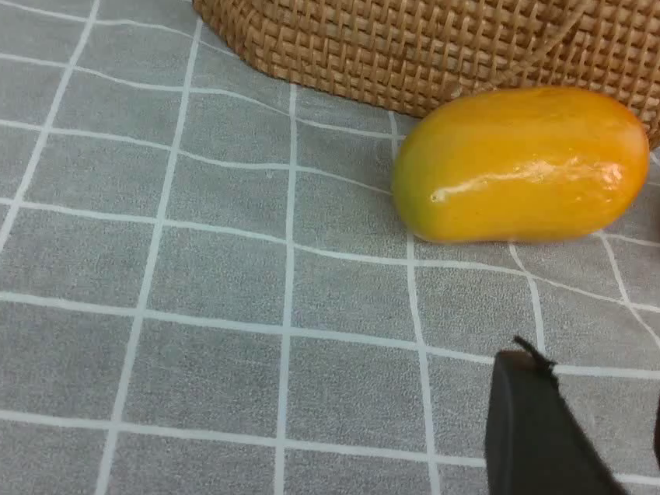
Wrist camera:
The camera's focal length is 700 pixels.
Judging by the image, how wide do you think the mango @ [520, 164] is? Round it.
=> 6 cm
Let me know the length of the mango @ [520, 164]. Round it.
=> Around 10 cm, longest side.
